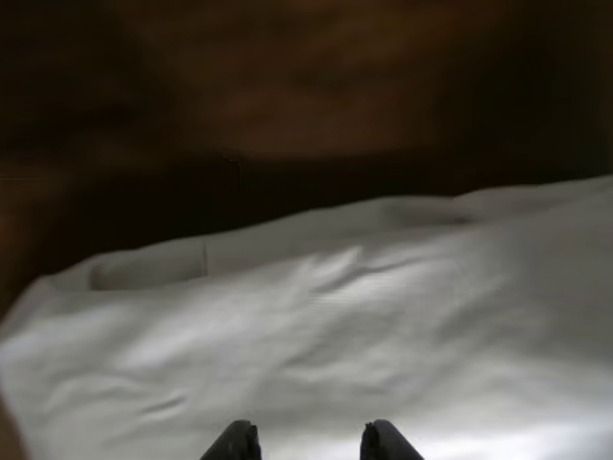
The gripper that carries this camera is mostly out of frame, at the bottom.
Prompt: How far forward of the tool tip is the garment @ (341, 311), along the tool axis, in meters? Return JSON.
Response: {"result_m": 0.049}

